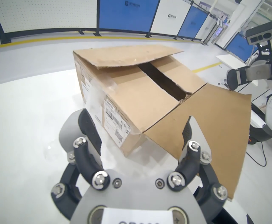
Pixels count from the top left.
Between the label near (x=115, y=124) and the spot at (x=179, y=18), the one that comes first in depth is the label near (x=115, y=124).
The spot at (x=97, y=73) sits 0.195m from the camera.
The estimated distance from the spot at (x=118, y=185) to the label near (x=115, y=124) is 0.160m.
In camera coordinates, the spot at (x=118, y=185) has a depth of 0.060m.
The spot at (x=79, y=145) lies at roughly 0.075m from the camera.
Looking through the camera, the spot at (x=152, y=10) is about 2.357m away.
